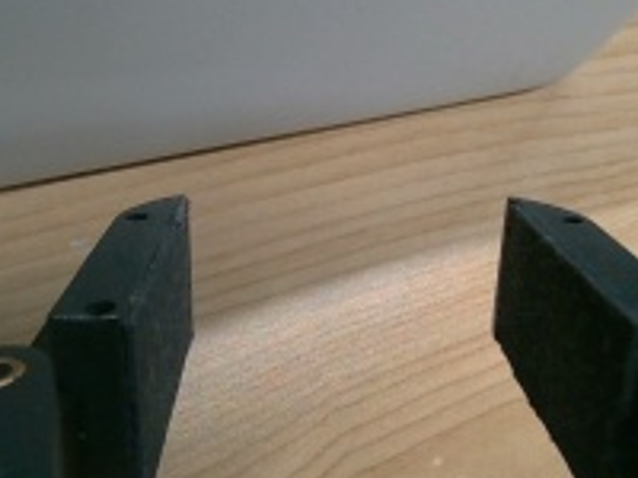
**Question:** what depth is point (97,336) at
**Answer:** 6.9 centimetres

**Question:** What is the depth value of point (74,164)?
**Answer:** 14.1 centimetres

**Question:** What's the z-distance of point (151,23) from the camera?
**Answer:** 11.1 centimetres

